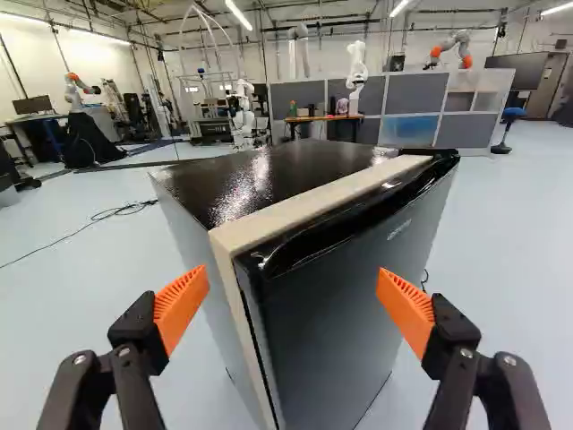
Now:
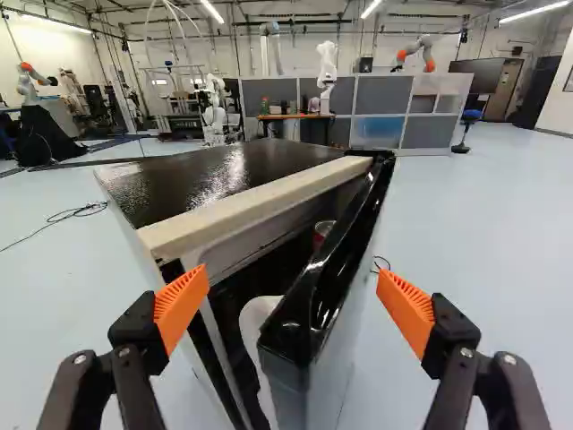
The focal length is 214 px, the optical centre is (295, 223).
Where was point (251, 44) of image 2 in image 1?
[278, 49]
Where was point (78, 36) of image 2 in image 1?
[118, 47]
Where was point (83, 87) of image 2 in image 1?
[123, 95]
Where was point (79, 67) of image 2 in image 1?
[119, 77]
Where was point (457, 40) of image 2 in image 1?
[493, 35]
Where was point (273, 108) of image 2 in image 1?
[301, 111]
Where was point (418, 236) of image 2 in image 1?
[457, 243]
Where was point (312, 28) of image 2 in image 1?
[339, 29]
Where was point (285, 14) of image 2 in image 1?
[312, 18]
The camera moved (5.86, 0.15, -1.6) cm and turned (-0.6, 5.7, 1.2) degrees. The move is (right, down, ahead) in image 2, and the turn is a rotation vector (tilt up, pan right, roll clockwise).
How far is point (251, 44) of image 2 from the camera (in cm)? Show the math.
Same point in image 1: (278, 49)
Lens distortion: small
Corrected for the turn = (278, 49) rotated by (0.6, -5.7, -1.2) degrees = (252, 43)
Disparity in x = 252 - 251 = 1 px, too small to triangulate
Estimated depth: about 654.2 cm
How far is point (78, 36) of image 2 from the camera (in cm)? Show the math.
Same point in image 1: (118, 47)
Lens distortion: too large to triangulate
Estimated depth: about 529.1 cm
